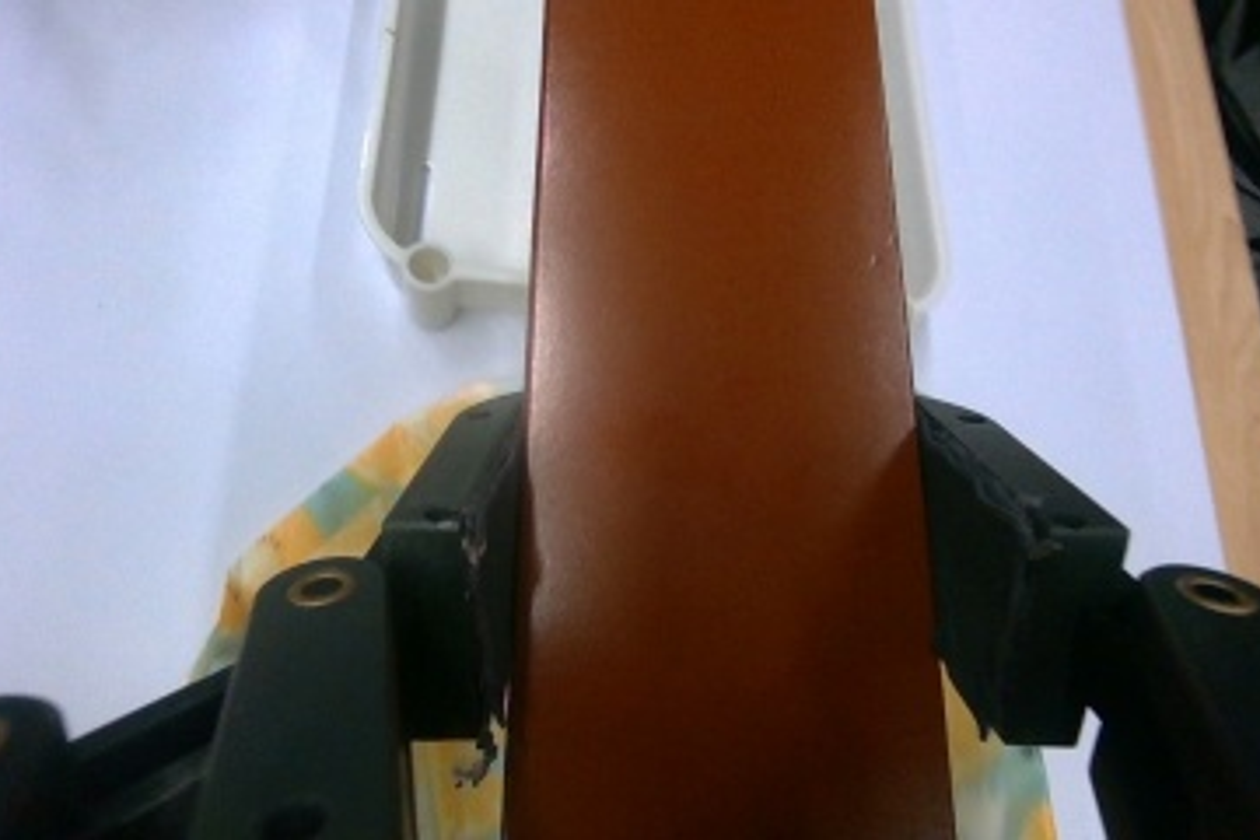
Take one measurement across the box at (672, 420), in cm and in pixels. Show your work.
Physical span: about 4.8 cm
Edges: (530, 420), (915, 420)
Span in pixels = 915 - 530 = 385 px
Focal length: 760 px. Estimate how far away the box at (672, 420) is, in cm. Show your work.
Distance from the camera = focal length * physical span / span in pixels = 760 * 4.8 / 385 = 9.5 cm
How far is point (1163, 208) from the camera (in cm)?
39.1
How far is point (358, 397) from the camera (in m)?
0.256
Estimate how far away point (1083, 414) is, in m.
0.330
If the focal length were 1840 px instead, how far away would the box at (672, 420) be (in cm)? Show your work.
Distance from the camera = focal length * physical span / span in pixels = 1840 * 4.8 / 385 = 22.9 cm
